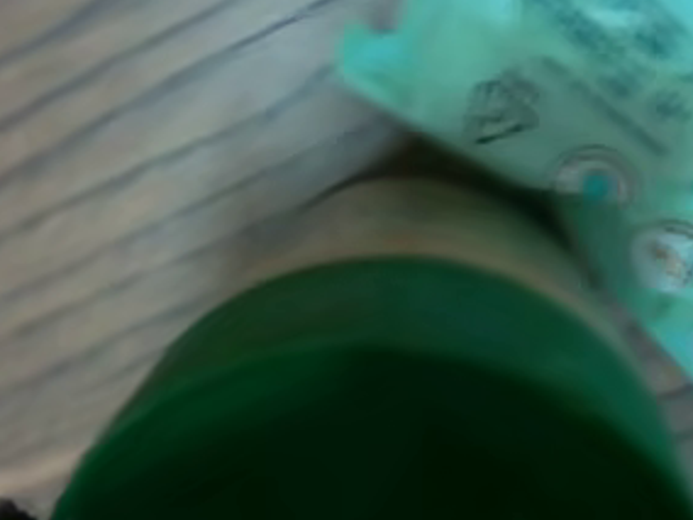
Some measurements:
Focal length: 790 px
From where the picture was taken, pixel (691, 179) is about 111 mm away.
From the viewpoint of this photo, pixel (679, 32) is 109 mm away.
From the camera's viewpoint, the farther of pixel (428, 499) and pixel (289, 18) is pixel (289, 18).
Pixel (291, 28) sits 141 mm from the camera.
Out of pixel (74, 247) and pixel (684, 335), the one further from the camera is pixel (74, 247).
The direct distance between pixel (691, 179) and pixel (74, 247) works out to 112 mm.
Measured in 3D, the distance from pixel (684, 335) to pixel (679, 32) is 45 mm.
